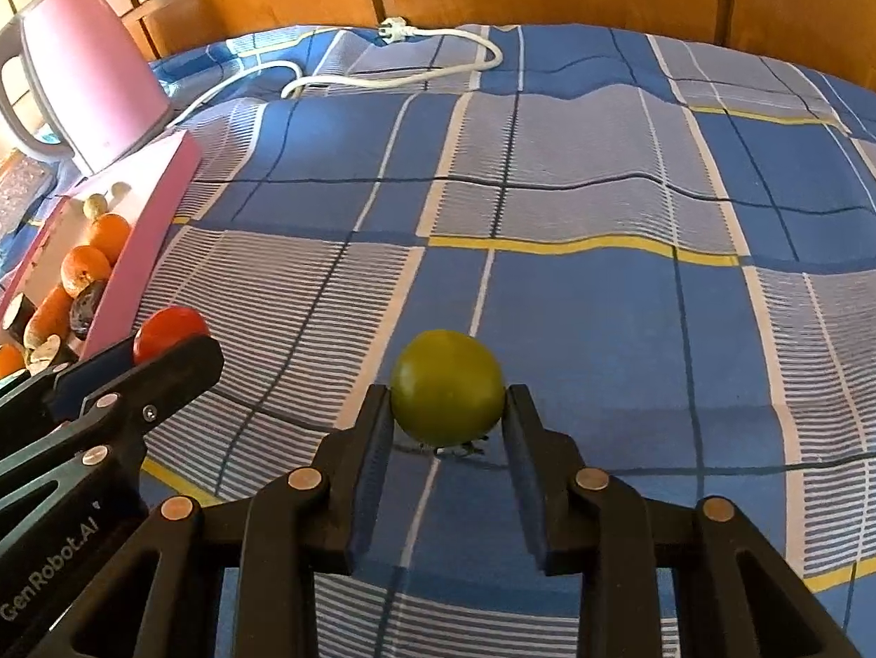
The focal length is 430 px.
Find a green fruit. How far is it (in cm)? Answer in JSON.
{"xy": [446, 381], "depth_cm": 10.8}
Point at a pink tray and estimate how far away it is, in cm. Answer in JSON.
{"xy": [158, 192], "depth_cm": 24.9}
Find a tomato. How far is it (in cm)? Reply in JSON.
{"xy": [173, 324], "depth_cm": 12.4}
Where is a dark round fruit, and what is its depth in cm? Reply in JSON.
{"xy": [83, 309], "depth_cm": 19.0}
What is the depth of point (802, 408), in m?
0.12
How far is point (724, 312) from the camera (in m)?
0.16
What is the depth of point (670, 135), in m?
0.23
